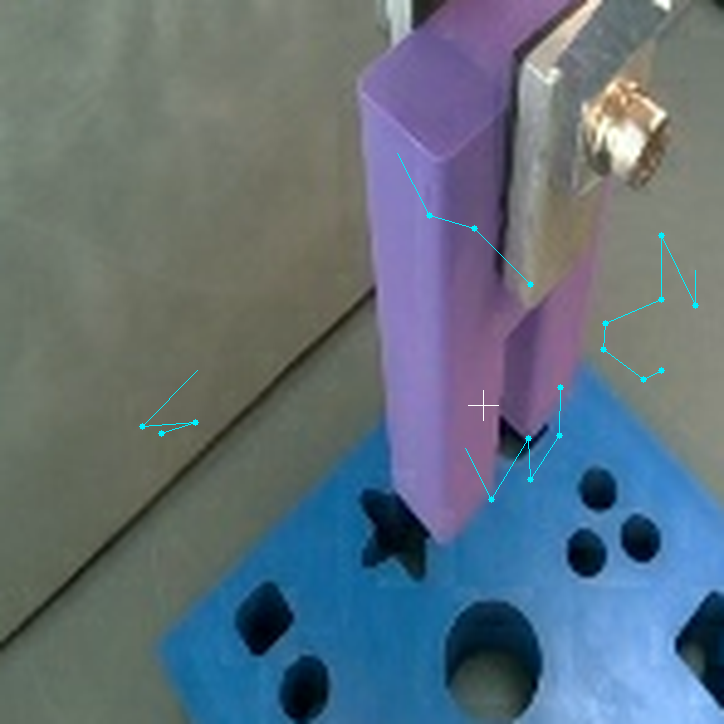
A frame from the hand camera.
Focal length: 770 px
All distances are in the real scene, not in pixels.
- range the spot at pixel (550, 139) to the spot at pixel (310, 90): 347 mm
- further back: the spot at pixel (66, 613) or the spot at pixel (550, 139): The spot at pixel (66, 613)
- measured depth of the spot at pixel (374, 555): 378 mm
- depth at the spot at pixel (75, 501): 422 mm
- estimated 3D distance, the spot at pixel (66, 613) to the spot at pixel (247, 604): 122 mm
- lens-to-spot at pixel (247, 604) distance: 365 mm
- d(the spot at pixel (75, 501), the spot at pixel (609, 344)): 309 mm
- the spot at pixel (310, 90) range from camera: 448 mm
